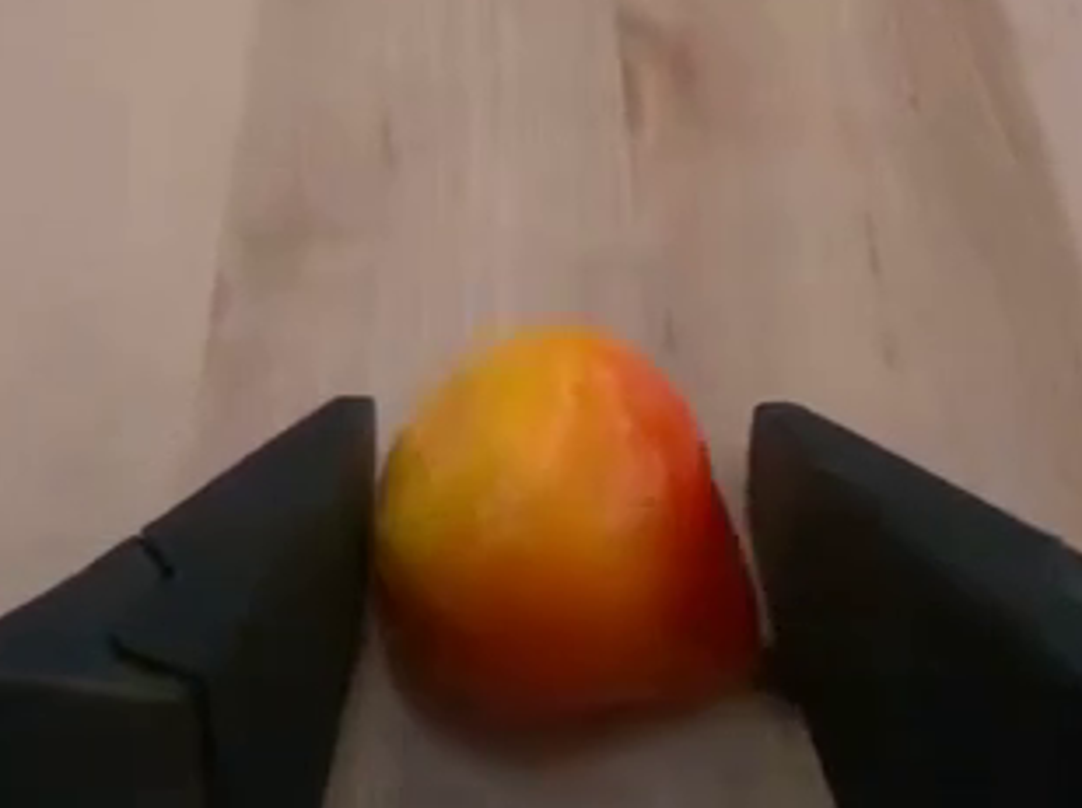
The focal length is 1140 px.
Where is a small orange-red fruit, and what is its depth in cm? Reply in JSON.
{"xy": [555, 529], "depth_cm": 8.1}
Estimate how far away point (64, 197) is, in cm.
13.0
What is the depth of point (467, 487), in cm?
8.3
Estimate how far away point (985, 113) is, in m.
0.14
